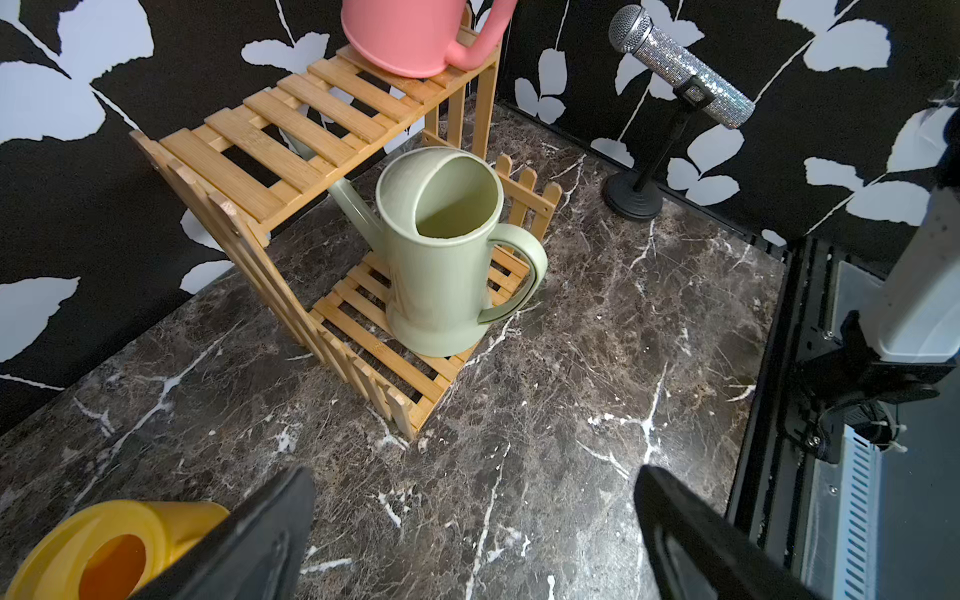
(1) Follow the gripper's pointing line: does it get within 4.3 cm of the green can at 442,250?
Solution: Yes
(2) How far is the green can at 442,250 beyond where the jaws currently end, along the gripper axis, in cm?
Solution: 20.0
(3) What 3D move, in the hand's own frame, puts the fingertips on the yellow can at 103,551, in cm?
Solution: 27.0 to the left / 18.3 down / 7.6 forward
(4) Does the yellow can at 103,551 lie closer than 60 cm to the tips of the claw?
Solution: Yes
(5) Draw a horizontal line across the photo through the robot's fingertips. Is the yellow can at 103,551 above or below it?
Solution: Below
